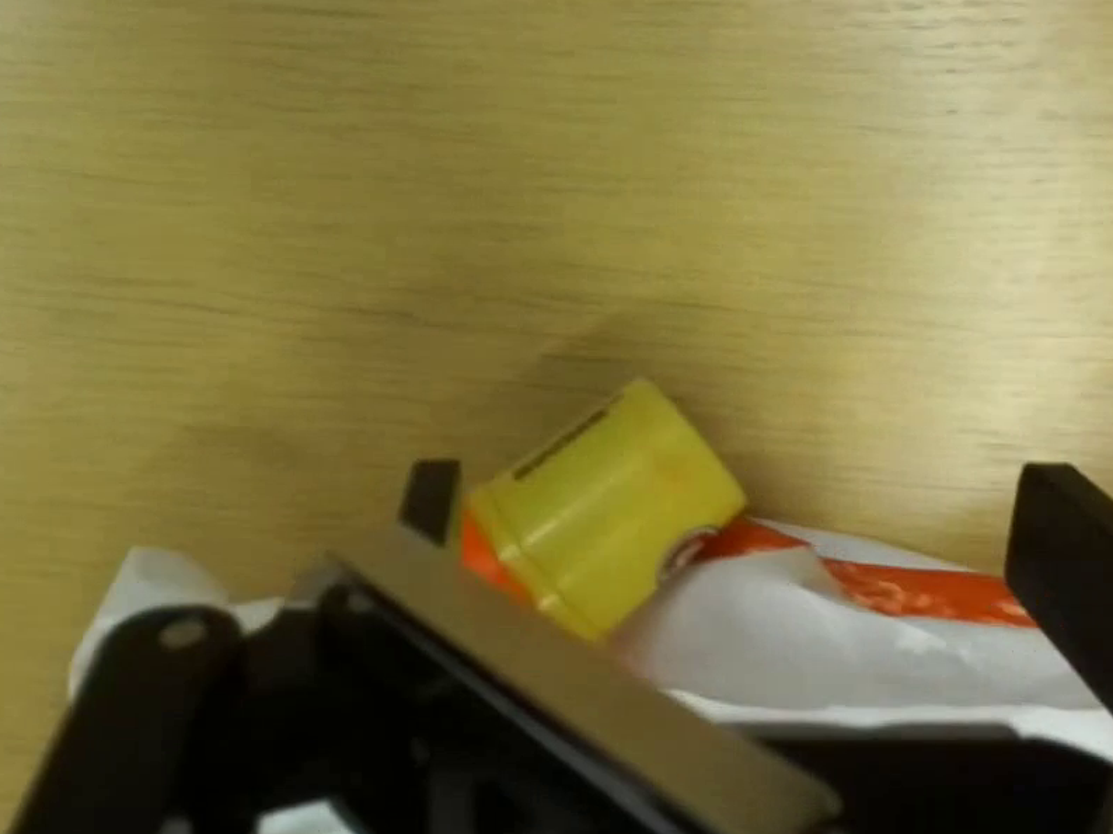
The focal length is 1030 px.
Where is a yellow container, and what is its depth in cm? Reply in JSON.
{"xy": [621, 509], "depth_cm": 21.2}
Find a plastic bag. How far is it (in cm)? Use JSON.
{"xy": [864, 651], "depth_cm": 20.8}
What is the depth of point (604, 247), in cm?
24.7
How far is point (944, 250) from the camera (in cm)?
23.9
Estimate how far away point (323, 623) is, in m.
0.11
